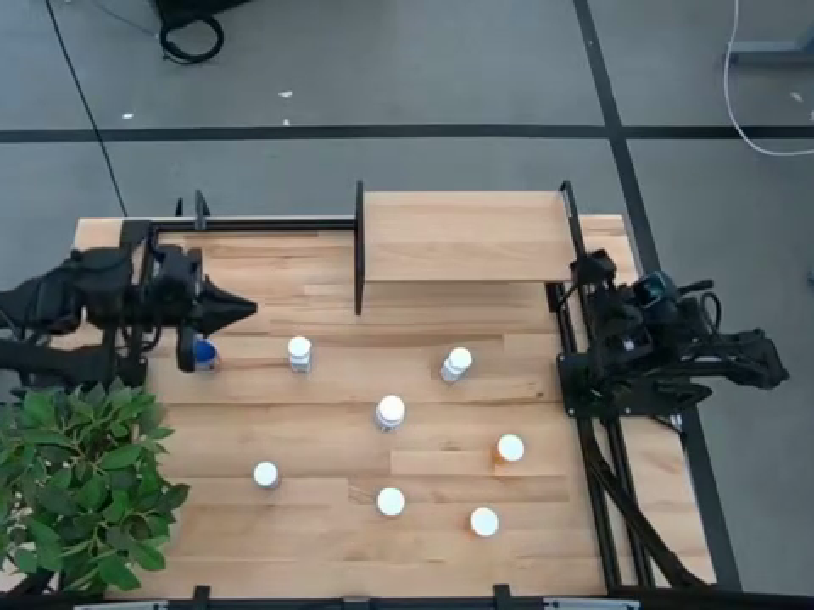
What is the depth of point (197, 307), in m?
0.693
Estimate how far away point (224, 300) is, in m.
0.730
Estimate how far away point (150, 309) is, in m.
0.684
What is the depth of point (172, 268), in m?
0.649
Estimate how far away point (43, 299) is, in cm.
66.8
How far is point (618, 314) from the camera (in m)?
0.711
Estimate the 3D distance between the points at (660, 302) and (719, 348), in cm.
22.3
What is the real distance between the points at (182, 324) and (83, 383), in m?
0.341
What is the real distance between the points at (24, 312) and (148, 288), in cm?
14.9
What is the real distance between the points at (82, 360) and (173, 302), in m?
0.318
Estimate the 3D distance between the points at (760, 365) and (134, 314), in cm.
95.8
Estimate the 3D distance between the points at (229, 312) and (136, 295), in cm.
11.8
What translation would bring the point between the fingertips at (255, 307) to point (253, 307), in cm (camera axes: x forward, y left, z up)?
-0.9, 0.1, 0.0
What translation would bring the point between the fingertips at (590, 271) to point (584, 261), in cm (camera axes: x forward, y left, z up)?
2.7, -0.3, 1.6
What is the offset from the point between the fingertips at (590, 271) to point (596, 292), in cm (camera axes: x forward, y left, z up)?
-1.8, 0.2, -2.7
